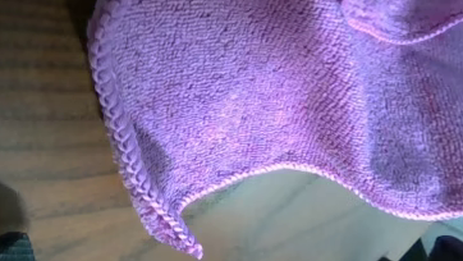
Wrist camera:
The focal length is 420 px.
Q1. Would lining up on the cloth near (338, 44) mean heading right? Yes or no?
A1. yes

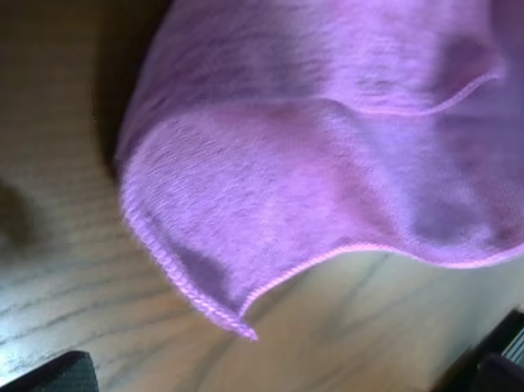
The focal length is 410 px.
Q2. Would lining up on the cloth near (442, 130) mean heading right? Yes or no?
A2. yes

